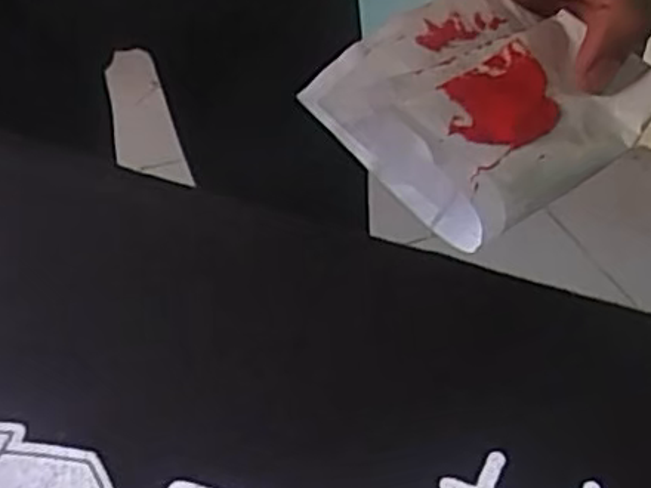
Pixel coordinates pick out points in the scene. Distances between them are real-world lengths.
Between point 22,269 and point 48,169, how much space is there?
0.070 m

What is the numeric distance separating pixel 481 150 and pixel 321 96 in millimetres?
61

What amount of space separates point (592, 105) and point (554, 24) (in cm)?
4.1

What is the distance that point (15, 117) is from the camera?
0.608 meters

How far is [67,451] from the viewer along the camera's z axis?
16.1cm

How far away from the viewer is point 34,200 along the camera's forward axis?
60.0 centimetres

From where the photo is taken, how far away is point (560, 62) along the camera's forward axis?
315mm

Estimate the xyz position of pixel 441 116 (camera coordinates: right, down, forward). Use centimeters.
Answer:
(3.9, -4.3, 28.4)

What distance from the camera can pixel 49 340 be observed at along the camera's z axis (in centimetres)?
57.7

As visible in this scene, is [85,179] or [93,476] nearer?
[93,476]

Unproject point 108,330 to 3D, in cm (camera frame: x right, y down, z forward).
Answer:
(-13.9, 5.5, 58.2)

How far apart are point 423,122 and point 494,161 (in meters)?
0.028

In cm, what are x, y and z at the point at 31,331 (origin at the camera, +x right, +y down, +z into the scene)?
(-18.5, 5.5, 57.6)

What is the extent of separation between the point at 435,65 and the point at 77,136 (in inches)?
14.83

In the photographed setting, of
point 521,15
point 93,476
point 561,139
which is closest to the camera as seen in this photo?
point 93,476

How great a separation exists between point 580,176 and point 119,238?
15.25 inches

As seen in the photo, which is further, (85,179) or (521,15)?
(85,179)

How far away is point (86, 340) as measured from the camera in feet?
1.896

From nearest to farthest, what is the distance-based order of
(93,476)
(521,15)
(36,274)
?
(93,476)
(521,15)
(36,274)

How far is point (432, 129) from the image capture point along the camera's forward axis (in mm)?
277

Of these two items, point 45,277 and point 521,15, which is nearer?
point 521,15

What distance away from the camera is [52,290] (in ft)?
1.927

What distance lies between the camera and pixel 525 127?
28.9cm
